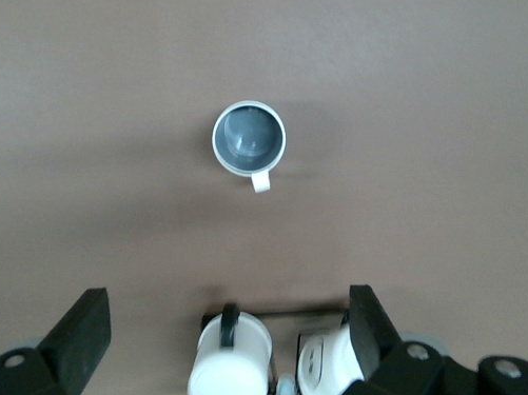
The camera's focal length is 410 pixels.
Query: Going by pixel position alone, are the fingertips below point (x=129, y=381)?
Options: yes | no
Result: no
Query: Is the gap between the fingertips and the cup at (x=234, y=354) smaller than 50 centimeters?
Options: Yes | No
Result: Yes
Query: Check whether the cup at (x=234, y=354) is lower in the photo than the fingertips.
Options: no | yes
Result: yes
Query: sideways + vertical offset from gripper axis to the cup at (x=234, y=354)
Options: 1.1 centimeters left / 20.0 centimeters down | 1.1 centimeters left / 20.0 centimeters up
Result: 1.1 centimeters left / 20.0 centimeters down
